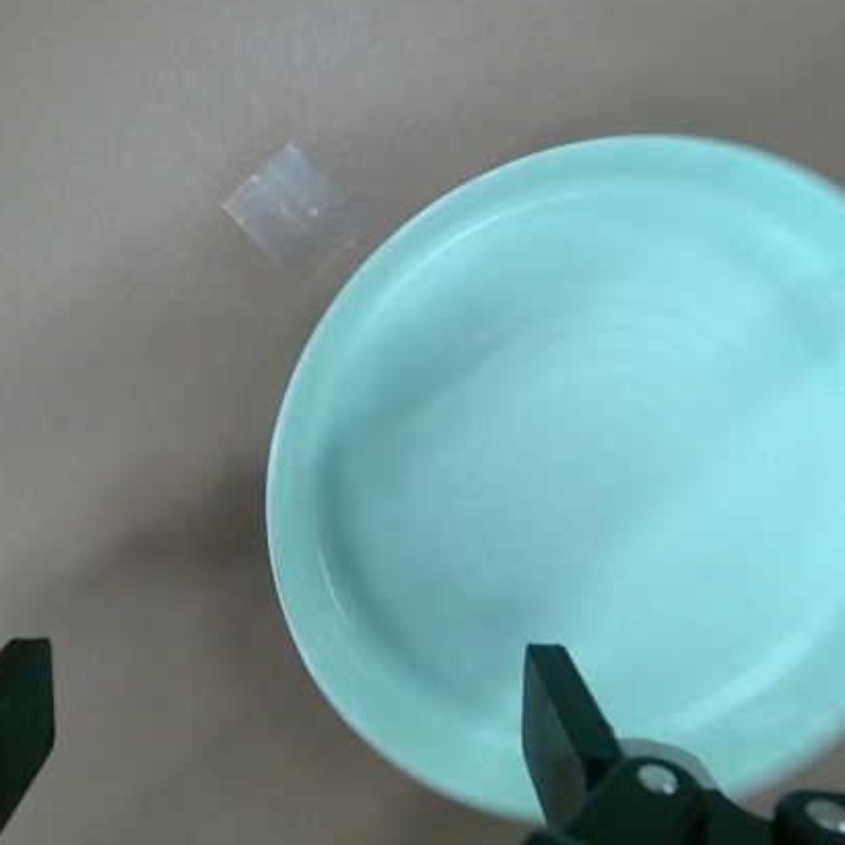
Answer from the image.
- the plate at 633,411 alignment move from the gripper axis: right by 89 millimetres, up by 44 millimetres
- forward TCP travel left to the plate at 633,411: 55 millimetres
